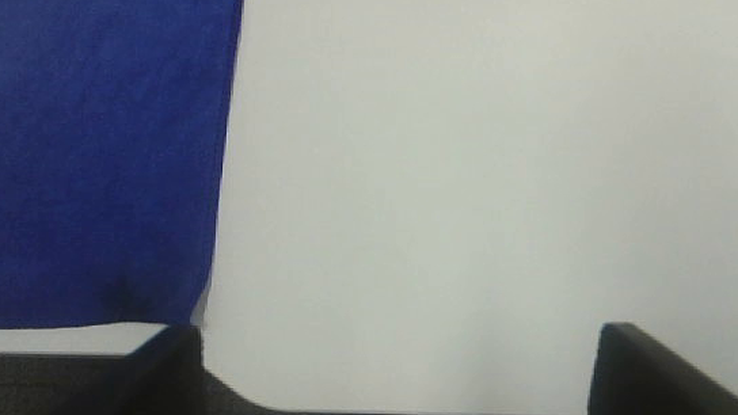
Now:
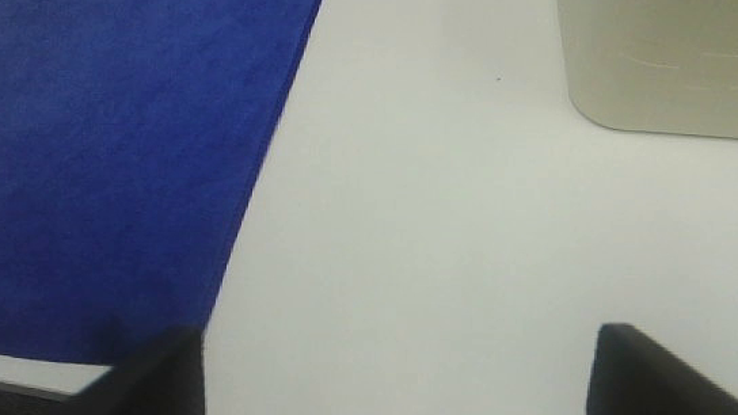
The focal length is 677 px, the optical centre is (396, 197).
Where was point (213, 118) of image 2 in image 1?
[171, 48]
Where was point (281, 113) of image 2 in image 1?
[240, 28]
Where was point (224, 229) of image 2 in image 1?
[208, 168]
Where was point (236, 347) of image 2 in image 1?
[244, 285]
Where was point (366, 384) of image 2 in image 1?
[375, 300]
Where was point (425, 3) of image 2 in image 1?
out of view
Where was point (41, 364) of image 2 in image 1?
[65, 330]
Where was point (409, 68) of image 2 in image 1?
out of view
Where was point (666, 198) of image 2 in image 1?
[659, 52]
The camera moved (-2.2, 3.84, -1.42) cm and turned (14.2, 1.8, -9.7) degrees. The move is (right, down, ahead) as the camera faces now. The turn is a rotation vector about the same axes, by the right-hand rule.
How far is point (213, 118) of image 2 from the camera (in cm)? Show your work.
In image 1: (171, 48)
Lens distortion: small
Corrected for the turn = (171, 48) rotated by (-14.2, -1.8, 9.7) degrees = (168, 180)
Shift in y = 180 - 118 = 62 px
Pixels from centre = 180 - 197 = -17 px
Depth = (focal length * move down - pixels from centre * move ahead) / shift = (677 * 3.84 - (-17) * (-1.42)) / 62 = (2599.68 - 24.14) / 62 = 2575.54 / 62 = 41.5 cm
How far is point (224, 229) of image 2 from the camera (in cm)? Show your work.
In image 1: (208, 168)
Lens distortion: small
Corrected for the turn = (208, 168) rotated by (-14.2, -1.8, 9.7) degrees = (175, 303)
Shift in y = 303 - 229 = 74 px
Pixels from centre = 303 - 197 = 106 px
Depth = (focal length * move down - pixels from centre * move ahead) / shift = (677 * 3.84 - 106 * (-1.42)) / 74 = (2599.68 - (-150.52)) / 74 = 2750.2 / 74 = 37.2 cm
